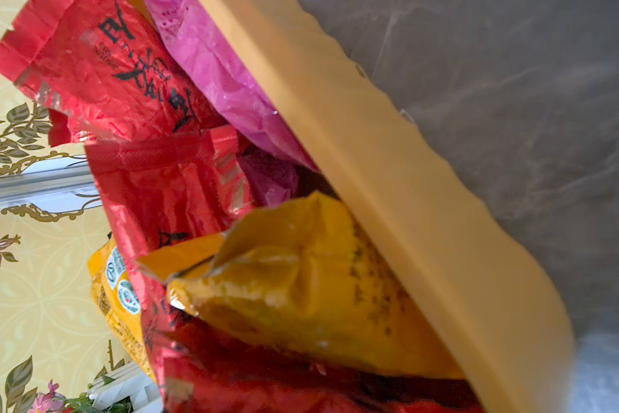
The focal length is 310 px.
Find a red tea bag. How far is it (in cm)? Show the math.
Location: (84, 55)
Endpoints: (58, 111), (154, 28)
Span in pixels = √((154 − 58)² + (111 − 28)²) = 127 px
Real span ≈ 4.9 cm
Distance = focal length × real span / span in pixels = 310 × 4.9 / 127 = 12.0 cm
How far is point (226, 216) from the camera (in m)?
0.111
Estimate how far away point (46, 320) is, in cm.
54.0
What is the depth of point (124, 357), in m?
0.565
